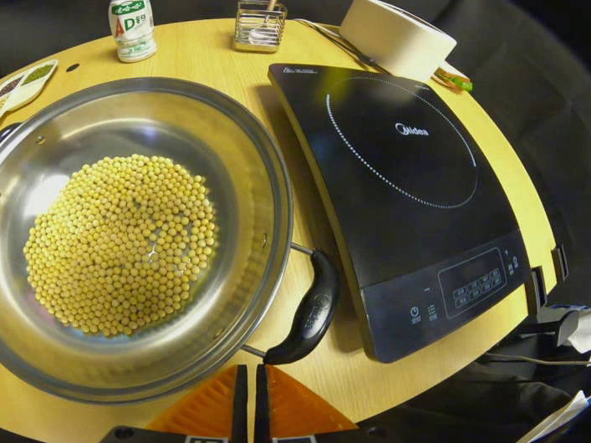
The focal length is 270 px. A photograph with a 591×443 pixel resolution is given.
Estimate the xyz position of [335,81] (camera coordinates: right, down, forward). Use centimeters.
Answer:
(5.3, -18.1, 26.6)

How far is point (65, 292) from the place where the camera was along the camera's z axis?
14.6 cm

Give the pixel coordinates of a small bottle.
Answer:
(131, 10)

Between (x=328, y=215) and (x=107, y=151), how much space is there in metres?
0.209

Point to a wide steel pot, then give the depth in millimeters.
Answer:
(248,156), 193 millimeters

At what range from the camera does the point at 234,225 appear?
7.93 inches

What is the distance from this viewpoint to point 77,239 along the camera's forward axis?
0.544ft

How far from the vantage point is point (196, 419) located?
0.068m

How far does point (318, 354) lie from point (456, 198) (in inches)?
8.38

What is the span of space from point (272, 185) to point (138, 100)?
152mm

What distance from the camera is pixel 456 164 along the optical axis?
258 mm

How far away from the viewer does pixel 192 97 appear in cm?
18.8

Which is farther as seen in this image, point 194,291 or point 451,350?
point 451,350

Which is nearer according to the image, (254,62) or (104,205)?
(104,205)

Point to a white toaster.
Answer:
(398, 36)

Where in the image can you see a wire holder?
[259,25]

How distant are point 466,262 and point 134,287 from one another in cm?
28.7

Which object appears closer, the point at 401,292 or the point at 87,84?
the point at 401,292

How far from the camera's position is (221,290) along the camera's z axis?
0.594 feet

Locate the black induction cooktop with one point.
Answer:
(407, 190)

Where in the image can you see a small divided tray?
[16,90]

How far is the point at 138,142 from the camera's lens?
0.671 ft

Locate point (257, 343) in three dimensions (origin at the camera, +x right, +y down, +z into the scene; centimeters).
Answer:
(-2.7, 10.9, 19.0)
